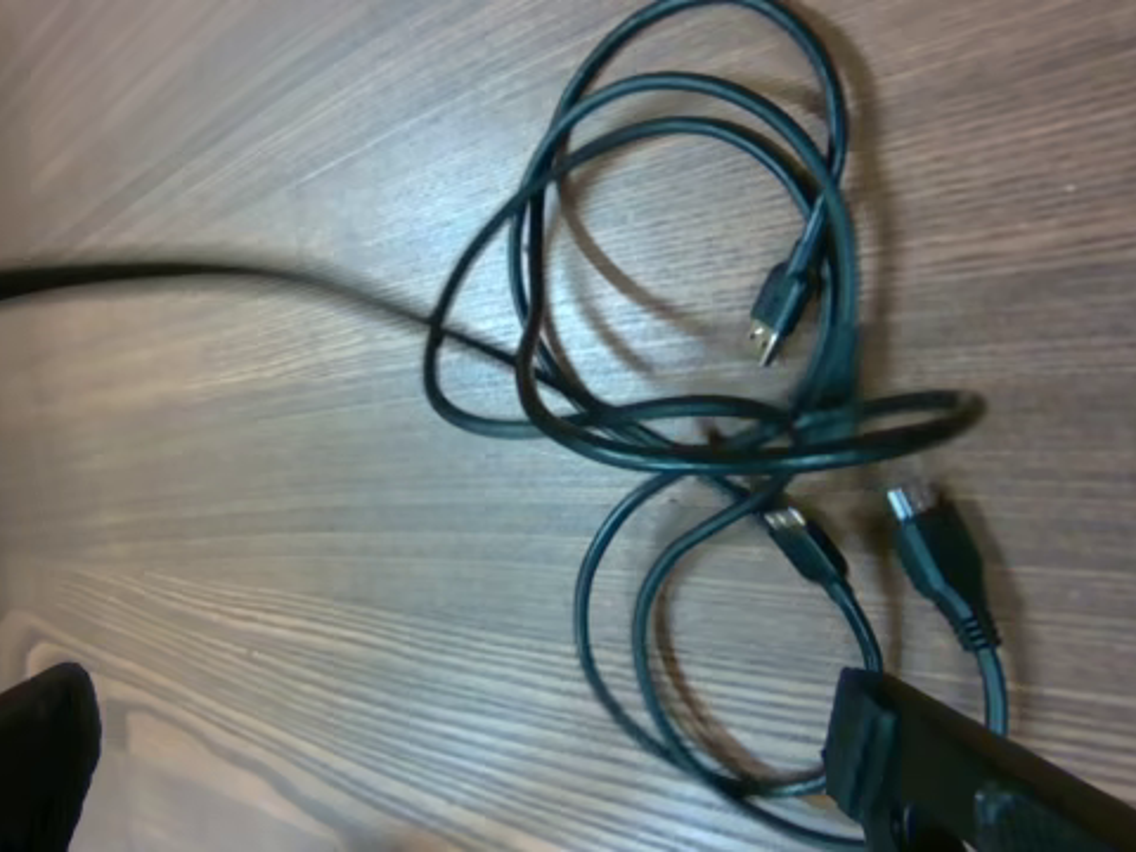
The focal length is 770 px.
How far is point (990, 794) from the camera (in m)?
0.068
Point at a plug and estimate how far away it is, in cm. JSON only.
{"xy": [936, 545], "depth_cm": 22.3}
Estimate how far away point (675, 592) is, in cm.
28.6
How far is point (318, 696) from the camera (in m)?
0.435
